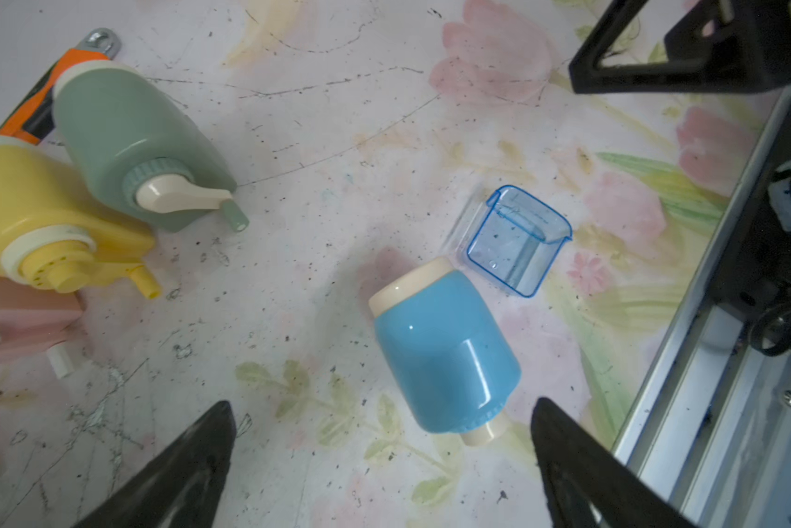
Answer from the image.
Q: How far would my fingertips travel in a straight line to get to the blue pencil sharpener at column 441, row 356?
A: Around 5.0 cm to the blue pencil sharpener at column 441, row 356.
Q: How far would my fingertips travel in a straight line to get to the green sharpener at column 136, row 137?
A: Around 17.4 cm to the green sharpener at column 136, row 137.
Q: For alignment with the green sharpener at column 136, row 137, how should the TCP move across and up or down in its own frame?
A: To center the green sharpener at column 136, row 137 on the tool axis, the gripper moves 12.7 cm left and 5.9 cm up.
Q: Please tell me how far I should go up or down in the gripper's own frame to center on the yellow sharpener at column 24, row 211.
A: In the end effector's frame, the vertical correction needed to align with the yellow sharpener at column 24, row 211 is 3.0 cm up.
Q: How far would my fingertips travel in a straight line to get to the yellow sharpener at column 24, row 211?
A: Around 19.7 cm to the yellow sharpener at column 24, row 211.
